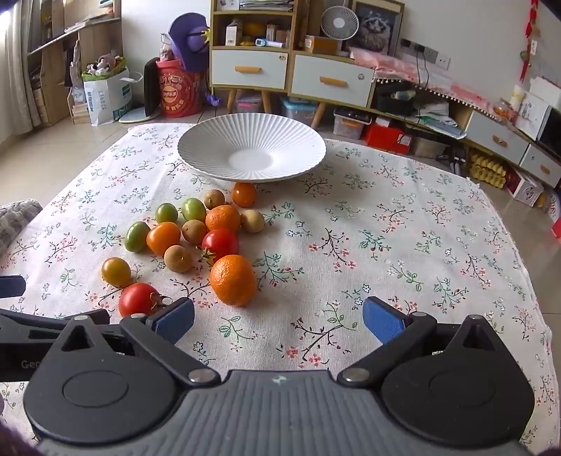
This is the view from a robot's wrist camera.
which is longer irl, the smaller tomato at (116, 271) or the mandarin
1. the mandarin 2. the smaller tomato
1.

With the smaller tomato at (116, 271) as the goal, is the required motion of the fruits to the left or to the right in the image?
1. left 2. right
1.

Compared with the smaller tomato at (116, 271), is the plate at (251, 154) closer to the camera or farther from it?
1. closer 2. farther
2.

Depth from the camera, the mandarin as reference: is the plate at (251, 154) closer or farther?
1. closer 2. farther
2.

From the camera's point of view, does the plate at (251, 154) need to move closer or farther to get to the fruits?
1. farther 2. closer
2.

